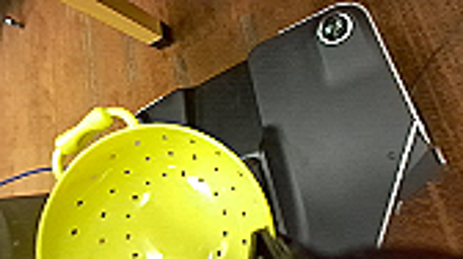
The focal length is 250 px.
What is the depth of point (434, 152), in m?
0.39
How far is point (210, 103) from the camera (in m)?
0.62
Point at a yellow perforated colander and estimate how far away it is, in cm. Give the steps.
Location: (155, 197)
Endpoints: (59, 183), (254, 183)
Size in pixels = 254 - 59 = 195 px
True size ≈ 11.9 cm
Distance from the camera = focal length * true size / size in pixels = 250 * 11.9 / 195 = 15.3 cm
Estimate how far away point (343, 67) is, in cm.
42.7
